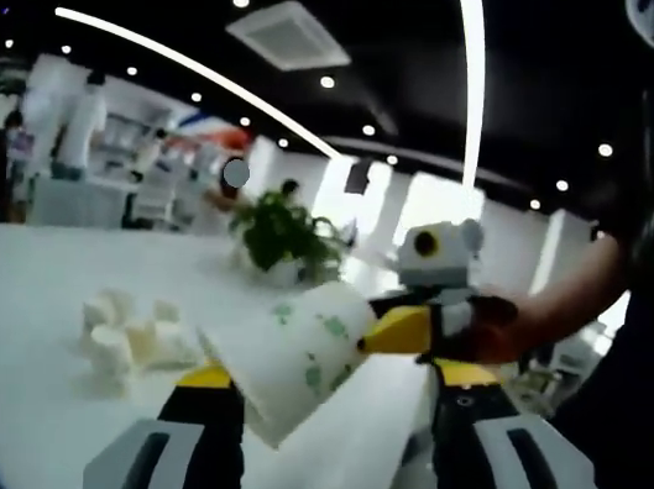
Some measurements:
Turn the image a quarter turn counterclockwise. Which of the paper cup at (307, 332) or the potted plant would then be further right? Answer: the paper cup
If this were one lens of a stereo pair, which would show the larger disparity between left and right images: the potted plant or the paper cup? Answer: the paper cup
